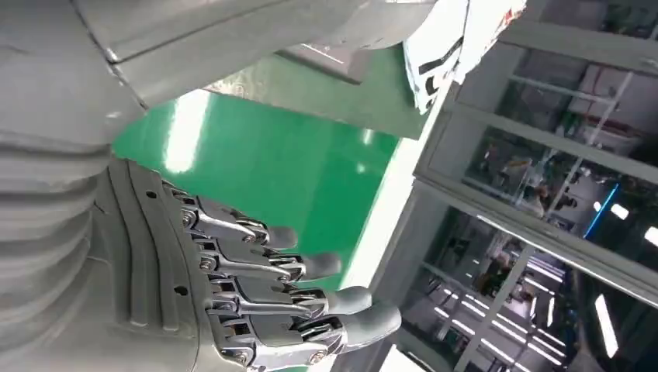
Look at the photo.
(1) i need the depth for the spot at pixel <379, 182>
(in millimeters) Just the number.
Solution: 867
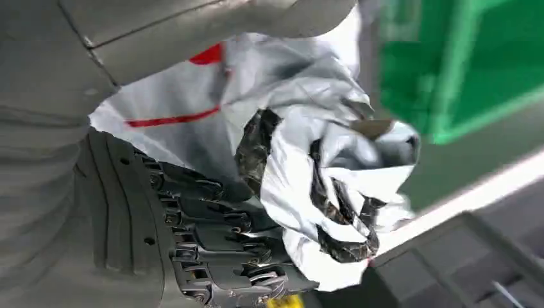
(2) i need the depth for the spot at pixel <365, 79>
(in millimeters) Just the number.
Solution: 366
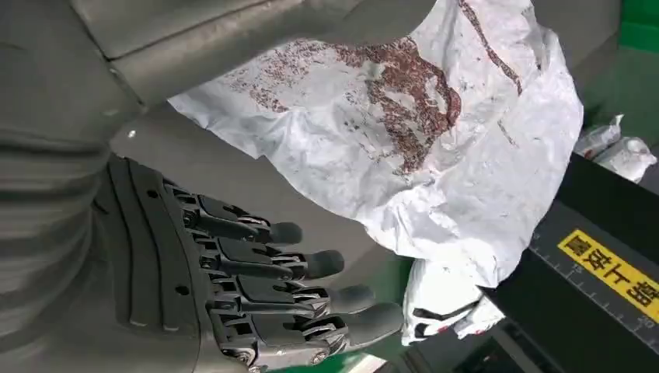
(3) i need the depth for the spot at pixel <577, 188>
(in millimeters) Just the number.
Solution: 276
